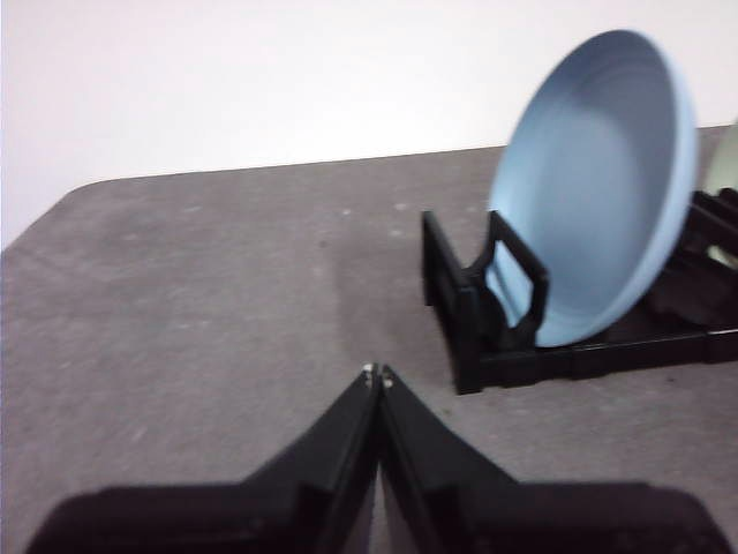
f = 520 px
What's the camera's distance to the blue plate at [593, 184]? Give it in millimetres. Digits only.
353

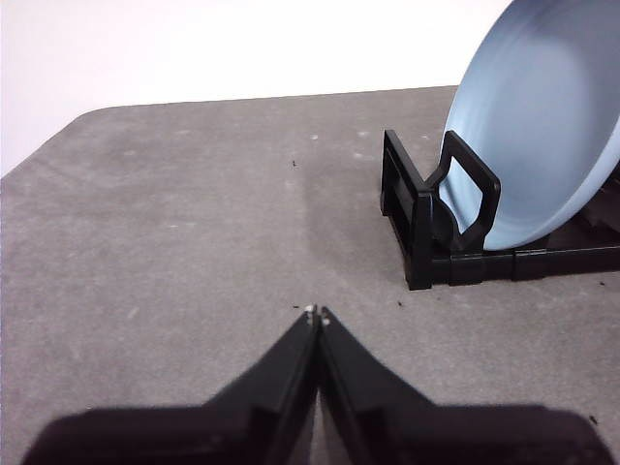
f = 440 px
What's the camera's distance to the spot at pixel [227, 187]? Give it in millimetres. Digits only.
469

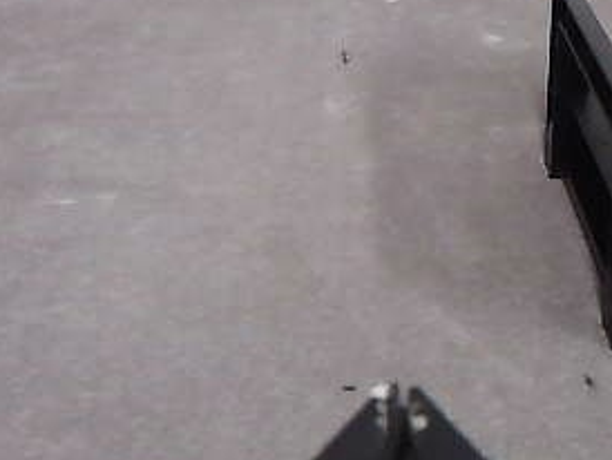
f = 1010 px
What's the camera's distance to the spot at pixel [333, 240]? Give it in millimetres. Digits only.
376

